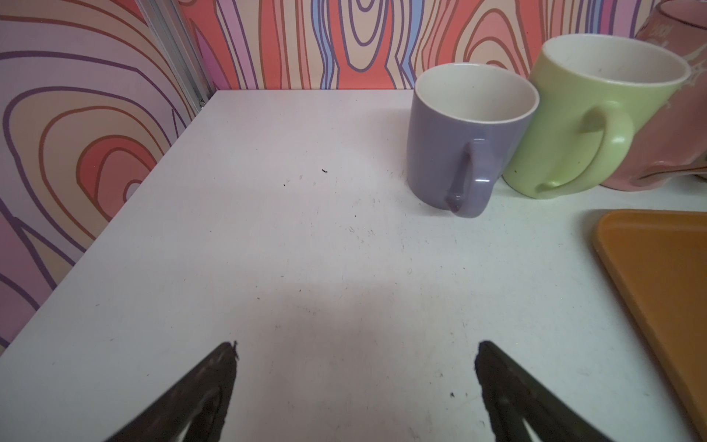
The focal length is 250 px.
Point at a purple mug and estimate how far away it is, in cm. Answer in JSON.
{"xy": [475, 103], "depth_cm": 22.4}
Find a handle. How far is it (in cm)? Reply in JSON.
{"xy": [467, 198], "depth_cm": 16.0}
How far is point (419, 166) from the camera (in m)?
0.207
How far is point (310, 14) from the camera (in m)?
0.345
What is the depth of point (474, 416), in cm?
13.7
